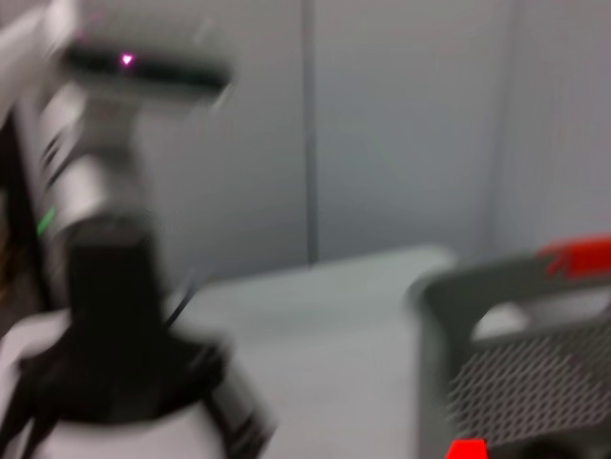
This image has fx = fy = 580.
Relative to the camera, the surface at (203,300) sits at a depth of 0.788 metres.
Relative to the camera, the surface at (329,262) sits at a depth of 0.924 metres.
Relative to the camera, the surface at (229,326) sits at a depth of 0.727 metres.
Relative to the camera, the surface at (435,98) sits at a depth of 0.846 metres.
